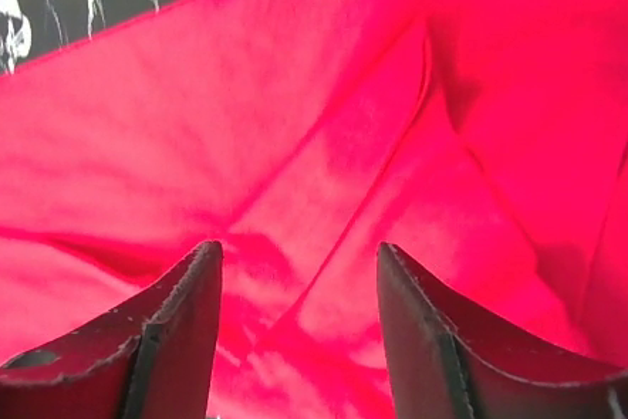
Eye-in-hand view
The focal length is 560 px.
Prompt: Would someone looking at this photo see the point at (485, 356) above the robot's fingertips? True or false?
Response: false

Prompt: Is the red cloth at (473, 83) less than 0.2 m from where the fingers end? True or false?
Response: true

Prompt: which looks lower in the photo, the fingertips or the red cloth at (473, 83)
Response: the fingertips

